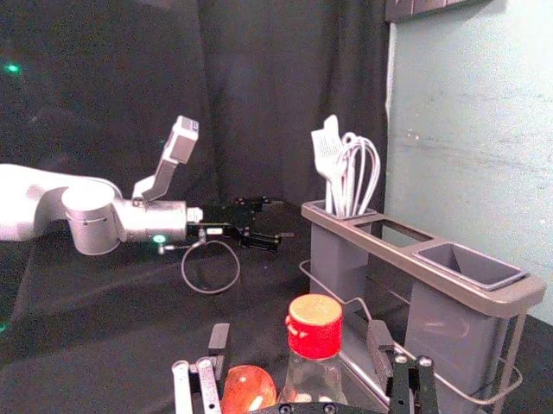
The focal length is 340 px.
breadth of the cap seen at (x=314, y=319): 0.03 metres
